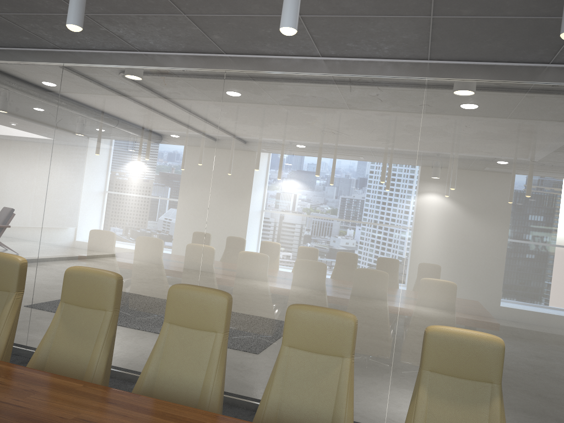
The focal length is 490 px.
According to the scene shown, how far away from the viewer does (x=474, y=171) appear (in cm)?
435

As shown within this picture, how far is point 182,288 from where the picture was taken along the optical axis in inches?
123

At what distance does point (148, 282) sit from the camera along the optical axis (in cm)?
515

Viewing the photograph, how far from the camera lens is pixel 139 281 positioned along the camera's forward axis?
5184mm

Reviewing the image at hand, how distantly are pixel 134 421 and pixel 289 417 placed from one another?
92cm

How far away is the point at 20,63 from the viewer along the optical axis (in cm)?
573

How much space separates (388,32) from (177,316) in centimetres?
274

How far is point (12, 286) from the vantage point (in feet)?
11.4

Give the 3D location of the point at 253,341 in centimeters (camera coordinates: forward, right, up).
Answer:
(482, -28, -128)

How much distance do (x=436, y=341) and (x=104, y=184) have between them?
3.96 meters

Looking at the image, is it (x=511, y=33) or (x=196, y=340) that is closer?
(x=196, y=340)

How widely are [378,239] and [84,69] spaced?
375 centimetres

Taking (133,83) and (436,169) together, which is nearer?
(436,169)

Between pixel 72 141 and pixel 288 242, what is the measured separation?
274 centimetres

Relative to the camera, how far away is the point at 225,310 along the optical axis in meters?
3.04

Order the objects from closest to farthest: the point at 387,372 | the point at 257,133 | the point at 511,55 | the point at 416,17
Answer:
the point at 416,17
the point at 511,55
the point at 387,372
the point at 257,133

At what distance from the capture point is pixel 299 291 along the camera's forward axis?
4.72 metres

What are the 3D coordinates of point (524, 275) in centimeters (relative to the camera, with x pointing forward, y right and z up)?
(420, 209, -55)

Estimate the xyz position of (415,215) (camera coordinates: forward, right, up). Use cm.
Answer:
(447, 122, -3)

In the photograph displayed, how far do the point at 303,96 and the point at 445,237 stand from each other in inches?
74.9

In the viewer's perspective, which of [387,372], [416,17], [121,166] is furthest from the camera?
[121,166]

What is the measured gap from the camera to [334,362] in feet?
9.27

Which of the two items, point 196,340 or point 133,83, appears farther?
point 133,83
